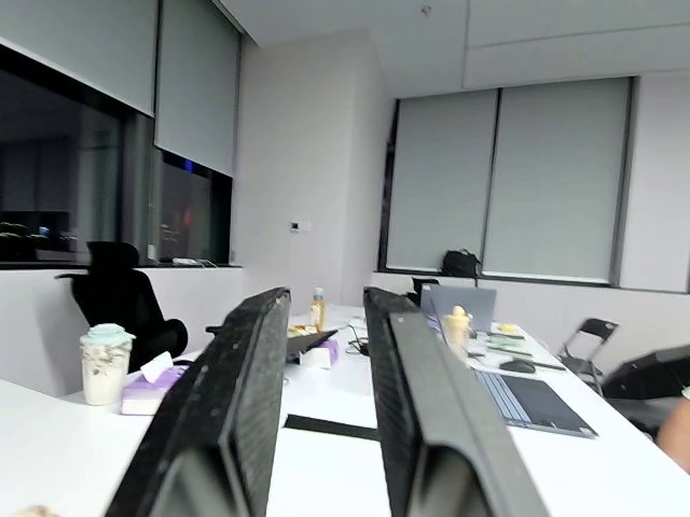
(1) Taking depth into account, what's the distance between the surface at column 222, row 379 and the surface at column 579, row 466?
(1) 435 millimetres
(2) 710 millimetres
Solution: 2
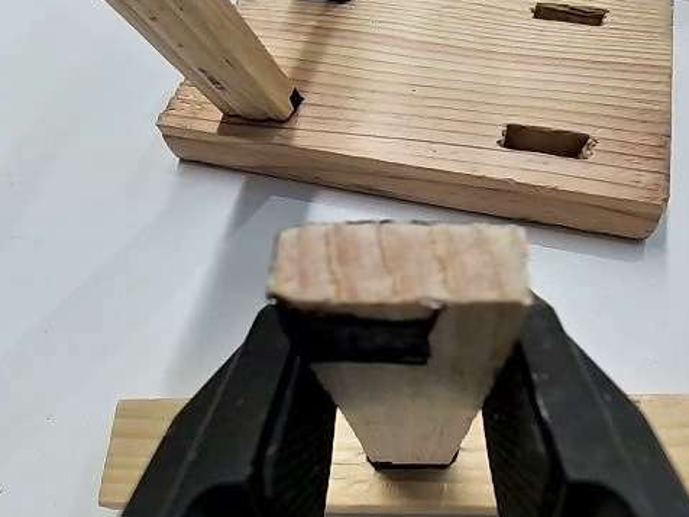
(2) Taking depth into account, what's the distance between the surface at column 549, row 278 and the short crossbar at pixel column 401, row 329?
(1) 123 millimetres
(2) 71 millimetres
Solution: 1
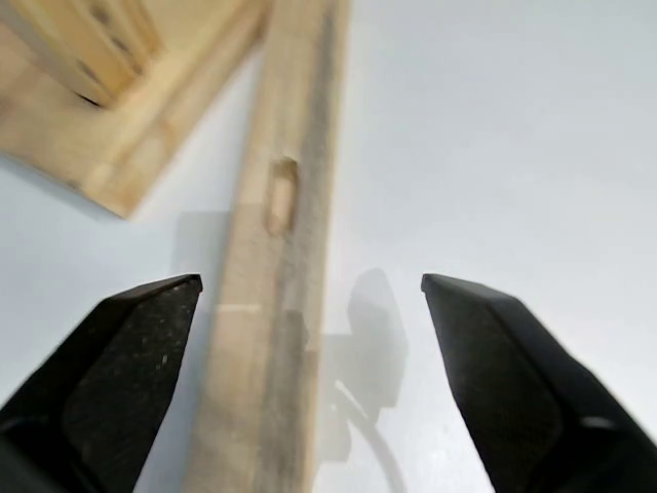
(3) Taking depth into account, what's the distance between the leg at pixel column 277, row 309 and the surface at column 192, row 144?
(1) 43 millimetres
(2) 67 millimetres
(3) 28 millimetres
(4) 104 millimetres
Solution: 4
